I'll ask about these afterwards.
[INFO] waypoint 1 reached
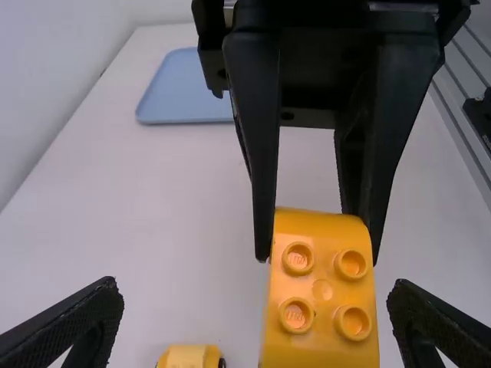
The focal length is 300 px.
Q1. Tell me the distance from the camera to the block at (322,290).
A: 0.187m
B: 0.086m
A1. B

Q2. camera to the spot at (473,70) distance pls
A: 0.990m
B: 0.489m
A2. B

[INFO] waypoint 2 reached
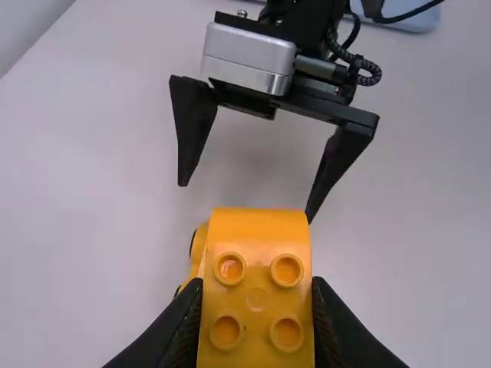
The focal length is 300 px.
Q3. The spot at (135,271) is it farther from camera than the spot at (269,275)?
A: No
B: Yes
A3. B

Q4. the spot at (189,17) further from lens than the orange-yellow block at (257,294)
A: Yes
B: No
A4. A

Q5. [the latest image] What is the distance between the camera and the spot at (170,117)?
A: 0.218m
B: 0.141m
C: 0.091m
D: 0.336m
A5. D

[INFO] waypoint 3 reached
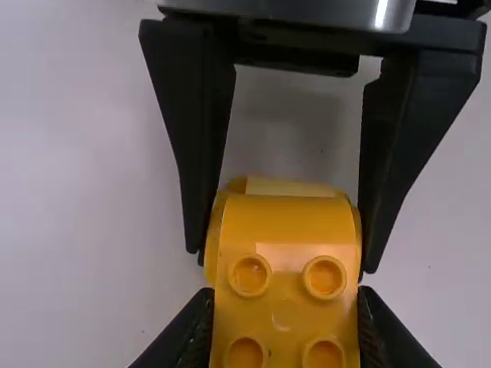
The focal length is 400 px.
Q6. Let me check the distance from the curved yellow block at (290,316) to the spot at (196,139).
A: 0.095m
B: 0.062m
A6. B

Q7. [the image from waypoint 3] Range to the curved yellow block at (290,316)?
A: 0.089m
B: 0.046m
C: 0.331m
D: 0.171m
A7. A

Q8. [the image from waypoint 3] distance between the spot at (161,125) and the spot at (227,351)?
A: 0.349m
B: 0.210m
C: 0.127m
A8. C

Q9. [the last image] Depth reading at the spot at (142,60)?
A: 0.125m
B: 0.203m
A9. B

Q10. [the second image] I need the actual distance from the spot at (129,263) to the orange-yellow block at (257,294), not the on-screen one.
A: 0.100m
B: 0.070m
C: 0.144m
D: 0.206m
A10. D

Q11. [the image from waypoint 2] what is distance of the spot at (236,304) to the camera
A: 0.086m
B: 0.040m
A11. A

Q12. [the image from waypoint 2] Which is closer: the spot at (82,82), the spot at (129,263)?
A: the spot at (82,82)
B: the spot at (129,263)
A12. B

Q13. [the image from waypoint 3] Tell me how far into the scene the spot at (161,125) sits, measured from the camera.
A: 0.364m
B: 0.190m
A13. B

